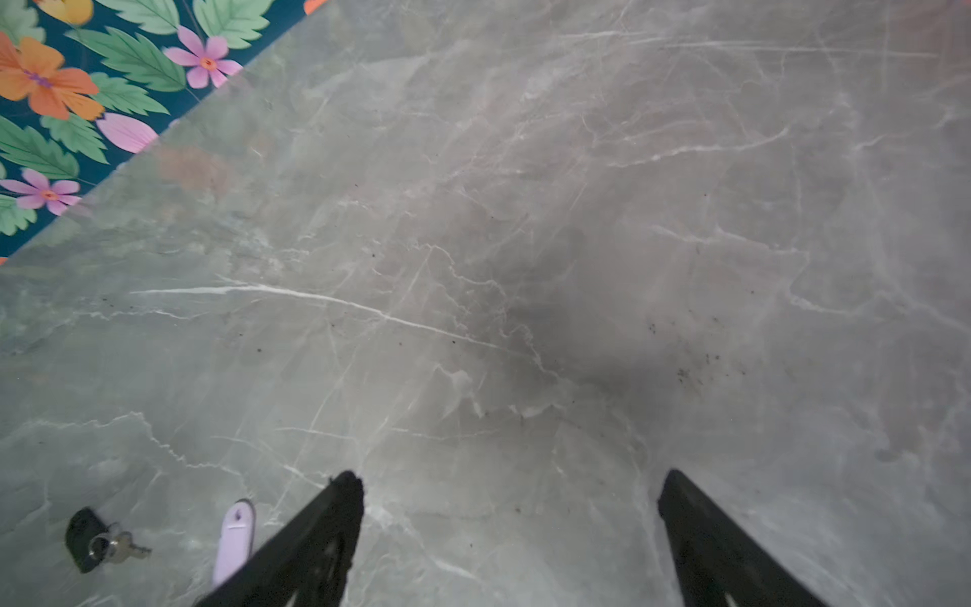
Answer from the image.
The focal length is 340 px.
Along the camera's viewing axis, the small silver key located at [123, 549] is 21.6 centimeters out.
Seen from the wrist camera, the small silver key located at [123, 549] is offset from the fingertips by 24.3 centimeters left.
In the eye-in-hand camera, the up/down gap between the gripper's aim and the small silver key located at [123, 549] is 14.5 centimeters down.
